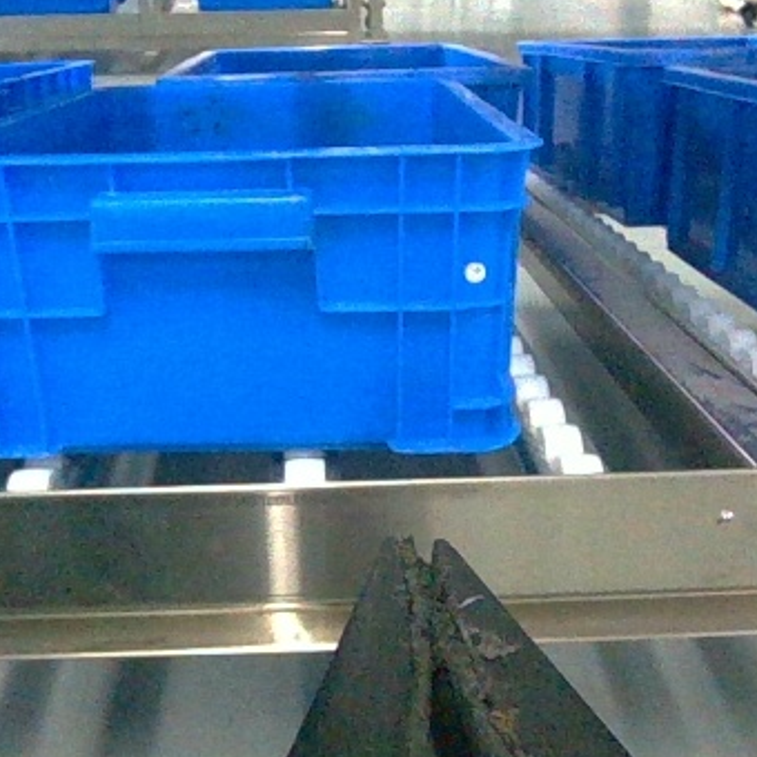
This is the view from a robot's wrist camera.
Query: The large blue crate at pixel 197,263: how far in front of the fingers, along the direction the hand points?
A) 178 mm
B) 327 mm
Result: B)
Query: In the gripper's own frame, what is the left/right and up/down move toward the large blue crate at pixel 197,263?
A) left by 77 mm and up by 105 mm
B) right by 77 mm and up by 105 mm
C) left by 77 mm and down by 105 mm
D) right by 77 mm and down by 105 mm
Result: C)
